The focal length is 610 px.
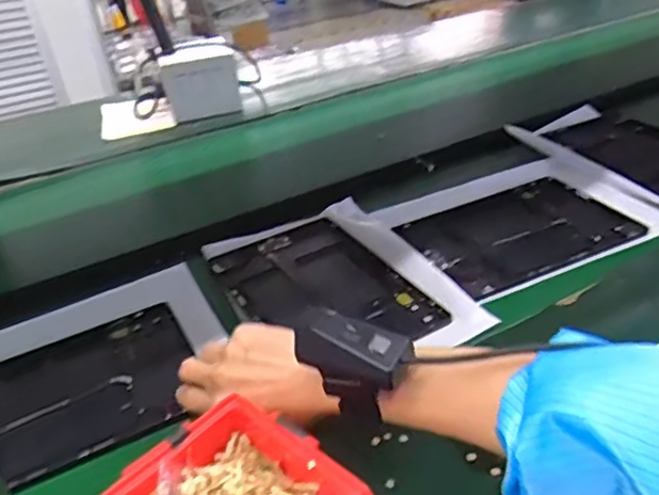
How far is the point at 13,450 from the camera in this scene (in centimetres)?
46.4

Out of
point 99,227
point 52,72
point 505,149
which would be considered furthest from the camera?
point 52,72

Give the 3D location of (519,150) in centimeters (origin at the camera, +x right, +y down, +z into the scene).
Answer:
(25.8, -13.1, 82.4)

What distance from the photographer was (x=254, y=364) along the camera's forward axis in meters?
0.427

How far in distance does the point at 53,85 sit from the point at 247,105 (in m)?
1.784

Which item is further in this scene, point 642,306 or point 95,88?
point 95,88

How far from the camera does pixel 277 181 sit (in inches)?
42.66

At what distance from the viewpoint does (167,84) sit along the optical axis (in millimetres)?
1037

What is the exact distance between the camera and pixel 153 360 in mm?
544

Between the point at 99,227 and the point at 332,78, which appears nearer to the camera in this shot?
the point at 99,227

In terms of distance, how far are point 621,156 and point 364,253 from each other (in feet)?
1.430

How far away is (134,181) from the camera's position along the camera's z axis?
1000mm

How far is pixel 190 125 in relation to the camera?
1027 mm

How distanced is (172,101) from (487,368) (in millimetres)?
850

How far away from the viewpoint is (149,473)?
368 mm

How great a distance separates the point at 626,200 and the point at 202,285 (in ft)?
1.641

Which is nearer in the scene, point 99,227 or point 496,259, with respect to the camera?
point 496,259

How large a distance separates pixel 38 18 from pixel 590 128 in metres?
2.240

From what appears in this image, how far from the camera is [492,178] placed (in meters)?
0.808

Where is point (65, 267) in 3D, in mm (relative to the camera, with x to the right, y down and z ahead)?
(-440, 33, 1012)

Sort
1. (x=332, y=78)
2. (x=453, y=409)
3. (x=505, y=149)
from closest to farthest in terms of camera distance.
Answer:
(x=453, y=409)
(x=505, y=149)
(x=332, y=78)

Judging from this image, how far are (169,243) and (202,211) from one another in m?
0.284

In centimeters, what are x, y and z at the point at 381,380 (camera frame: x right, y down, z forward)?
(3.0, 7.6, 34.7)
